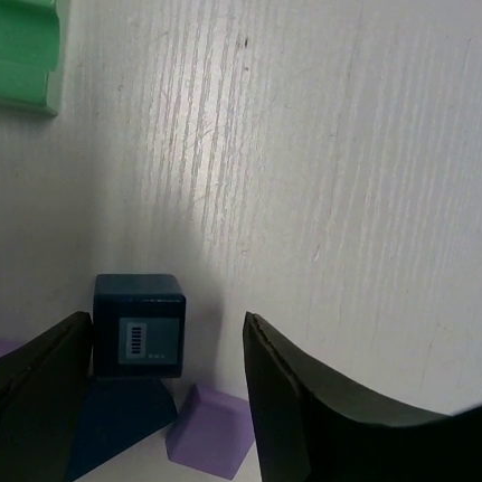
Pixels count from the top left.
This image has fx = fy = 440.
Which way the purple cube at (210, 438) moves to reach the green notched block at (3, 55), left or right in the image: left.
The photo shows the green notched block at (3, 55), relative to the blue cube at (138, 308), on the left.
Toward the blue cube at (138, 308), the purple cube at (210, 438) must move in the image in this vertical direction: up.
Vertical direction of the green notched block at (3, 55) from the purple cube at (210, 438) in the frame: up
